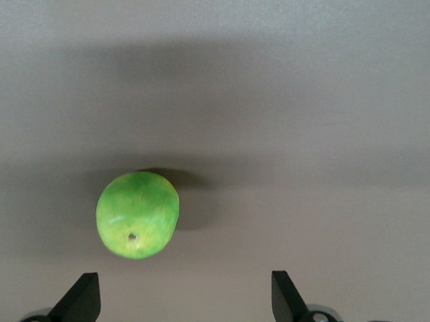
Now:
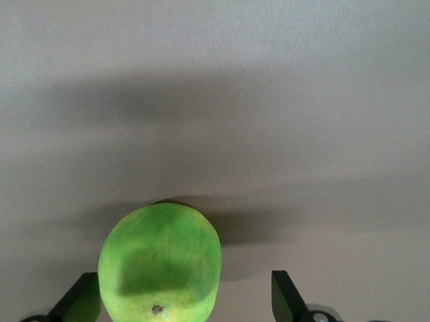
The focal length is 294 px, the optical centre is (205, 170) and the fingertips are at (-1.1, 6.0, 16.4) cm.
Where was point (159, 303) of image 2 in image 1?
[133, 232]
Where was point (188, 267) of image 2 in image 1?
[153, 212]
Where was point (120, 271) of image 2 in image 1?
[110, 211]
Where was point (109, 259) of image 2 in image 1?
[104, 203]
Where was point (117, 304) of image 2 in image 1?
[107, 231]
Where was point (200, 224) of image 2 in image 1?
[166, 187]
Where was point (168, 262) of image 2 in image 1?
[140, 208]
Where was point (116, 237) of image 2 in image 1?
[109, 190]
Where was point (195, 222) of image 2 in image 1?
[162, 186]
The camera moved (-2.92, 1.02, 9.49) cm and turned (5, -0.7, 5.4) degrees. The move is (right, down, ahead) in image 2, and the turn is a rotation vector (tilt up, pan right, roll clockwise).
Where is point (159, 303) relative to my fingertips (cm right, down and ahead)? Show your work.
Same point in image 1: (133, 232)
Lens distortion: small
Corrected for the turn = (133, 232) rotated by (-5, 0.7, -5.4) degrees = (143, 266)
Shift in y = 266 - 303 = -37 px
Pixels from centre = 266 - 170 = 96 px
Depth = (focal length * move down - pixels from centre * move ahead) / shift = (294 * 1.02 - 96 * 9.49) / (-37) = (299.88 - 911.04) / (-37) = -611.16 / (-37) = 16.5 cm
Right of the camera = (x - centre x) * depth / focal length = (159 - 205) * 16.5 / 294 = -2.6 cm
Down from the camera = (y - centre y) * depth / focal length = (303 - 170) * 16.5 / 294 = 7.5 cm
Offset = (right, down, depth) - fingertips = (-2.6, 7.5, 16.5) - (-1.1, 6.0, 16.4) = (-1.5, 1.5, 0.1) cm
Between the fingers? maybe
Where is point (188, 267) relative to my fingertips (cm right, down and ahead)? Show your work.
Same point in image 1: (153, 212)
Lens distortion: small
Corrected for the turn = (153, 212) rotated by (-5, 0.7, -5.4) degrees = (161, 243)
Shift in x = 161 - 188 = -27 px
Pixels from centre = 161 - 205 = -44 px
Depth = (focal length * move right - pixels from centre * move ahead) / shift = (294 * (-2.92) - (-44) * 9.49) / (-27) = (-858.48 - (-417.56)) / (-27) = -440.92 / (-27) = 16.3 cm
Right of the camera = (x - centre x) * depth / focal length = (188 - 205) * 16.3 / 294 = -0.9 cm
Down from the camera = (y - centre y) * depth / focal length = (267 - 170) * 16.3 / 294 = 5.4 cm
Offset = (right, down, depth) - fingertips = (-0.9, 5.4, 16.3) - (-1.1, 6.0, 16.4) = (0.2, -0.6, -0.1) cm
Between the fingers? yes
